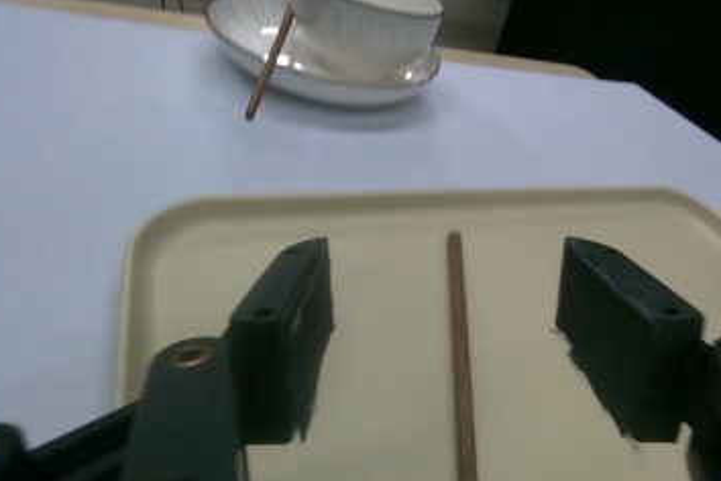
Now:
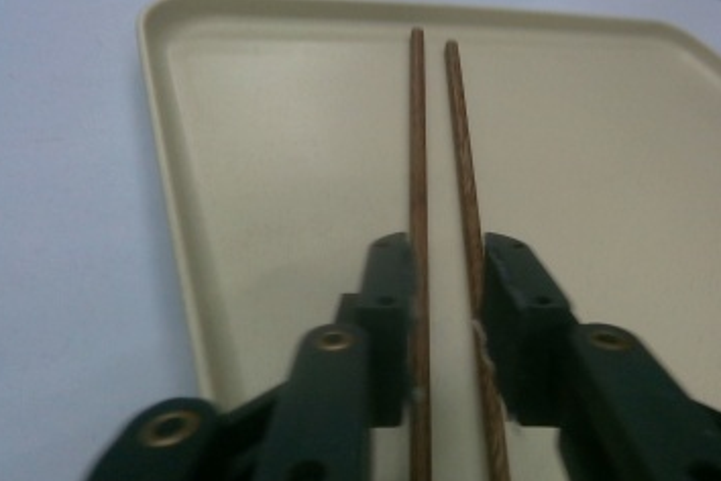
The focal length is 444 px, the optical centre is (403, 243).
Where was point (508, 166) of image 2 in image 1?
[513, 394]
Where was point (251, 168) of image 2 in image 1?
hidden
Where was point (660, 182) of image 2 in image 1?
hidden
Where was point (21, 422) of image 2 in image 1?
out of view
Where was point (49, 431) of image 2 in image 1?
out of view
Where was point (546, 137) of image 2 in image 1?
[556, 347]
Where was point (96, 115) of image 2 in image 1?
[65, 354]
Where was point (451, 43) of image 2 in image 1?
[455, 232]
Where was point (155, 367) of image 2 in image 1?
out of view
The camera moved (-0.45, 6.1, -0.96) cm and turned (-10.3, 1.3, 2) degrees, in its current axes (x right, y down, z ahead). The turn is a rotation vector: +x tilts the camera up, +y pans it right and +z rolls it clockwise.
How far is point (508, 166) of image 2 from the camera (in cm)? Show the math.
Match in image 1: (513, 394)
Lens distortion: small
With the camera's turn undone = (513, 394) rotated by (10.3, -1.3, -2) degrees = (502, 305)
Disparity in y = 305 - 166 = 139 px
Pixels from centre = 305 - 243 = 62 px
Depth = (focal length * move down - pixels from centre * move ahead) / disparity = (444 * 6.1 - 62 * (-0.96)) / 139 = (2708.4 - (-59.52)) / 139 = 2767.92 / 139 = 19.9 cm
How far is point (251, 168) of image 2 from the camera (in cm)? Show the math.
Match in image 1: hidden, so can't triangulate
Depth ~ 15.8 cm
